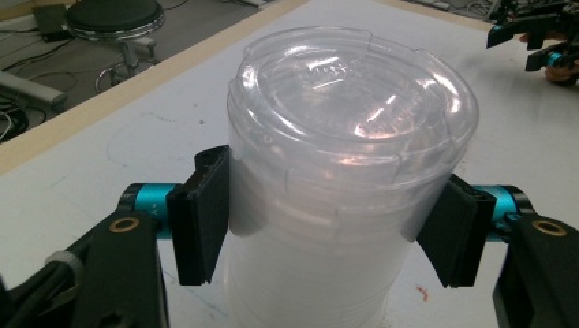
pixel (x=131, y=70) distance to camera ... 1.191 m
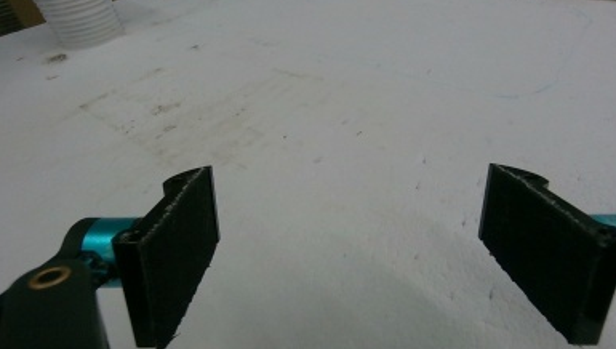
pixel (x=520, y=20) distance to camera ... 0.298 m
